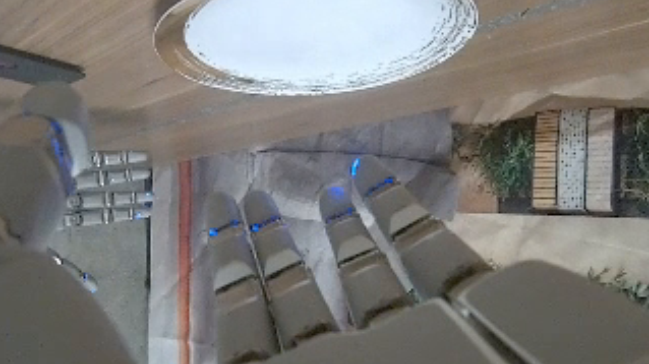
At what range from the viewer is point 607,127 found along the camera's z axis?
58.5 cm

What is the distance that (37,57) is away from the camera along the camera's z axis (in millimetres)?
404

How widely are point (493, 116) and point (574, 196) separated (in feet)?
0.472

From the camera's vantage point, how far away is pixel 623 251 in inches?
21.94

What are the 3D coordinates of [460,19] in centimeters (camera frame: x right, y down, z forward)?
(10.3, -11.3, 36.5)

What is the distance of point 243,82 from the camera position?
18.90 inches

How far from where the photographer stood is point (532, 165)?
2.043 ft

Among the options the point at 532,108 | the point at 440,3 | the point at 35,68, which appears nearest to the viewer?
the point at 440,3

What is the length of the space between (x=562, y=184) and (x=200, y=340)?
0.763 m

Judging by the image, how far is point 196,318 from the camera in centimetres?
98.8

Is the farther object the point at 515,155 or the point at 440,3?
the point at 515,155

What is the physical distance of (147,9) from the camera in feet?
1.113

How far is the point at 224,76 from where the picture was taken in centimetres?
46.4

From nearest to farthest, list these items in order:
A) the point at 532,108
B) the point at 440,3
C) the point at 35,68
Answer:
the point at 440,3 < the point at 35,68 < the point at 532,108

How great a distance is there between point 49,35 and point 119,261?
2.647 ft

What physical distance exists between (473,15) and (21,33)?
13.77 inches

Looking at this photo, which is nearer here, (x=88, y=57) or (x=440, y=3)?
(x=440, y=3)

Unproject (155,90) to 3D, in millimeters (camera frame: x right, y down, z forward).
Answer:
(-195, -94, 524)

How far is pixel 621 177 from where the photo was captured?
1.864ft

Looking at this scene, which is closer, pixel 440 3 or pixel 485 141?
pixel 440 3

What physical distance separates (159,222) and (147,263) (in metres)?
0.106

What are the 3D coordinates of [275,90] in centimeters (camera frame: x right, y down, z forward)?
(-5.4, -8.9, 50.2)

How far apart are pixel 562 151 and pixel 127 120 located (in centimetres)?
59.5
